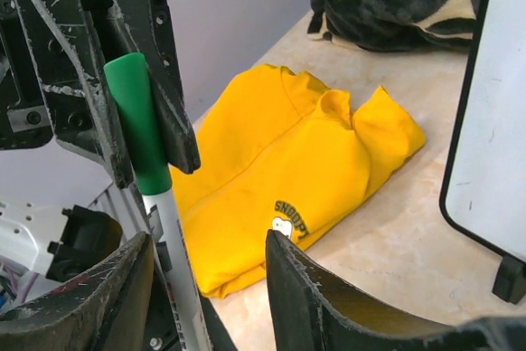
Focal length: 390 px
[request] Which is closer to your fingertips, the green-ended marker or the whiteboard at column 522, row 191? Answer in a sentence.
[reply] The closer one is the green-ended marker.
